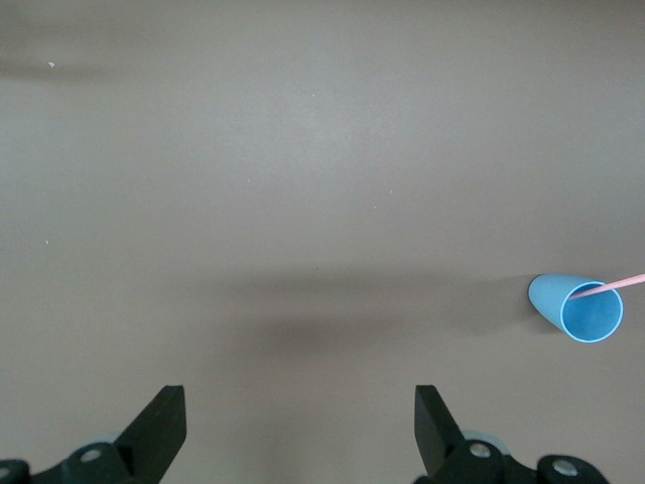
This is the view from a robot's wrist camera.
<question>Give me the range from the camera to pixel x=433, y=298. Report lengths in m. Digits only.</question>
<answer>0.580</answer>
<question>How far back from the lens is pixel x=452, y=54, in m? Digits only.</question>
<answer>0.526</answer>
<question>What's the as-the-crow-flies distance from pixel x=419, y=252 to pixel x=80, y=409, in m? Digits only.</question>
<answer>0.576</answer>
<question>What's the camera depth reading for pixel x=226, y=263, in m? Digits only.</question>
<answer>0.569</answer>
<question>Is pixel x=80, y=409 in excess of 0.4 m from the lens? Return a boolean.</question>
<answer>true</answer>
<question>Give me the range from the camera to pixel x=419, y=252. Report lengths in m. Digits only.</question>
<answer>0.569</answer>
<question>What is the depth value of pixel x=519, y=325, in m? Digits only.</question>
<answer>0.588</answer>
